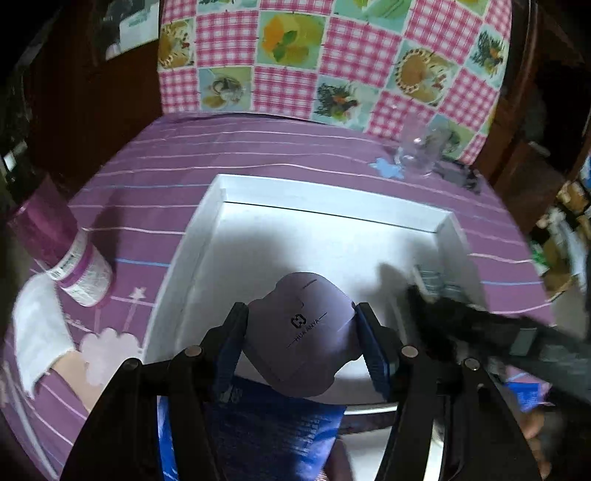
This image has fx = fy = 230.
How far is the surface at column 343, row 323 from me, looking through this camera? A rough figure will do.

11 centimeters.

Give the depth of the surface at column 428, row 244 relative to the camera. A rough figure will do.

24 centimeters.

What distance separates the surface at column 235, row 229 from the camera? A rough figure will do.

22 centimeters.

